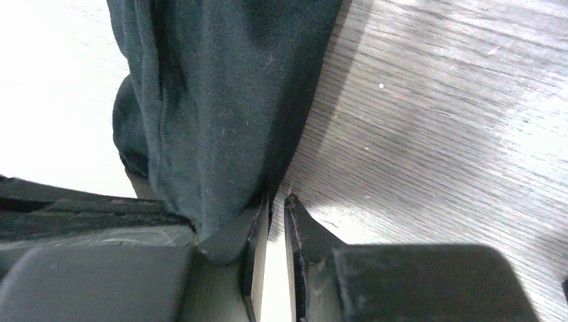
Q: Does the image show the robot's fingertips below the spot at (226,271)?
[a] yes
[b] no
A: [b] no
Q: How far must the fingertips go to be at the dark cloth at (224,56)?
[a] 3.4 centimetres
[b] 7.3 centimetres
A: [b] 7.3 centimetres
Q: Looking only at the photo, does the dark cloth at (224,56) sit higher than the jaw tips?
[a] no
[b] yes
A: [b] yes
